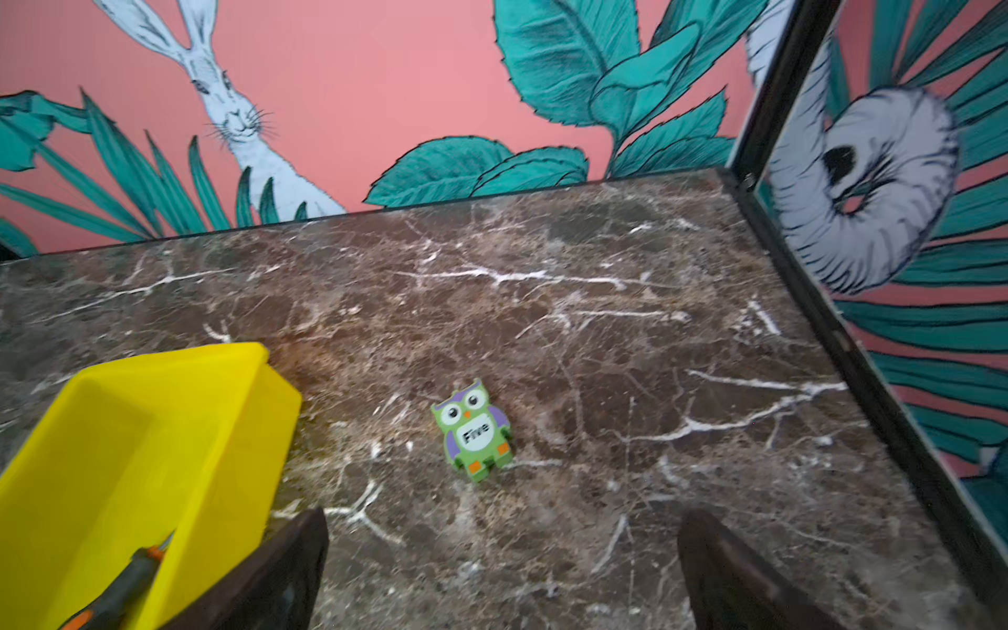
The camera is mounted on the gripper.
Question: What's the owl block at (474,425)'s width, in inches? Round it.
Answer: Close to 2 inches.

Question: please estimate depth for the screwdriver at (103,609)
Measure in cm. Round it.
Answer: Roughly 24 centimetres.

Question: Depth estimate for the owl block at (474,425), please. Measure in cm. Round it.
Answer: It's roughly 29 centimetres from the lens.

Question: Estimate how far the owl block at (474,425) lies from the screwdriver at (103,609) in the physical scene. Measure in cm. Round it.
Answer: About 28 centimetres apart.

